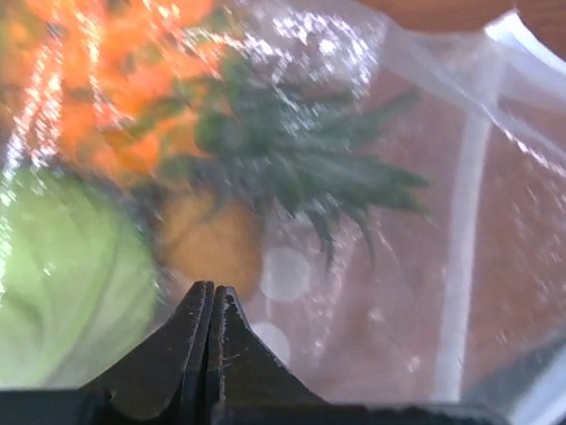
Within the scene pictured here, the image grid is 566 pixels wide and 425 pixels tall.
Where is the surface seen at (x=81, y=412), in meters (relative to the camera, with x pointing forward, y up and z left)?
(0.032, -0.013, 0.013)

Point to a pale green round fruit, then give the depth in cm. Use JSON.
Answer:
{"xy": [14, 274], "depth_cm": 15.5}

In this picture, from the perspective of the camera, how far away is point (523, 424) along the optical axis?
11.86 inches

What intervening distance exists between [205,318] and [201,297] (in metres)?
0.015

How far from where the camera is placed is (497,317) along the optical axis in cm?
30.7

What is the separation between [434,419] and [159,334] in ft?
0.246

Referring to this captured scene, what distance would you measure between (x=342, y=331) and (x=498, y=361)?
10.8 cm

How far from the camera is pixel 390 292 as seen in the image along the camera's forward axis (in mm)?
271

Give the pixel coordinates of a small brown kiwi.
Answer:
[208, 241]

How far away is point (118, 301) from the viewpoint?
175 mm

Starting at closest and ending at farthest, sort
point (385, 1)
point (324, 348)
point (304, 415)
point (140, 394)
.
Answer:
point (304, 415)
point (140, 394)
point (324, 348)
point (385, 1)

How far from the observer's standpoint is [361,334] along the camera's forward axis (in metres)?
0.265

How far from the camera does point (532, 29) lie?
13.74 inches

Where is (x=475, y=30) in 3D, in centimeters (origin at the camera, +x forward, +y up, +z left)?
(33.2, 11.6, -12.2)

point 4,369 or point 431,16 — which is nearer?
point 4,369

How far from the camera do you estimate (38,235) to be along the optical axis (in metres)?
0.160

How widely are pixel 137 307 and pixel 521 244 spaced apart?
0.793 ft

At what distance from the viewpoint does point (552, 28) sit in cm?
35.5

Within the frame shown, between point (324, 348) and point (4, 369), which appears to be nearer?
point (4, 369)
